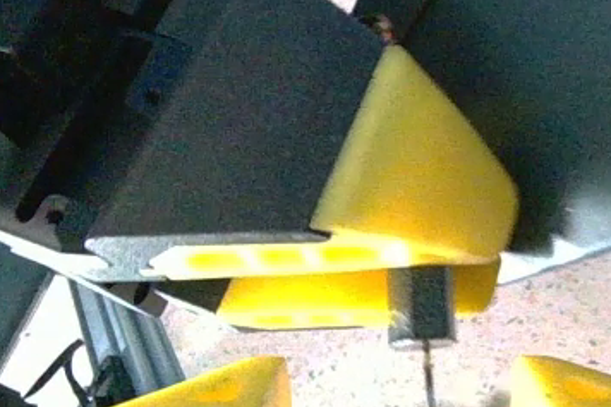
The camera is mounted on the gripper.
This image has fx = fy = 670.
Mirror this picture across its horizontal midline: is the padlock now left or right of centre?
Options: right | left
right
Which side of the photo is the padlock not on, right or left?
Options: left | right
left
